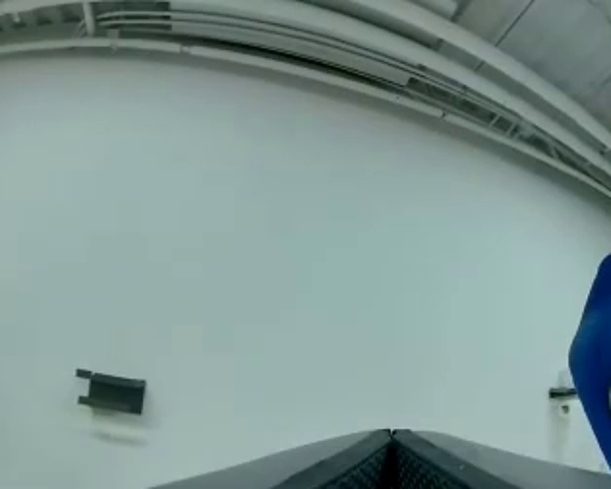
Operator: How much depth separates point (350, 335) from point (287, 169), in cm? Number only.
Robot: 29.5
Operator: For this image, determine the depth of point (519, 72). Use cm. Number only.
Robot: 119.6
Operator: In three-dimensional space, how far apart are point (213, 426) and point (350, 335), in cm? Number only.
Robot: 52.8
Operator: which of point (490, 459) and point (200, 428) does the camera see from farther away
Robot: point (200, 428)
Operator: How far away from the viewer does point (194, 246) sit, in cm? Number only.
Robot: 103.9
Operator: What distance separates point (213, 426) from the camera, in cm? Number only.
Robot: 78.1
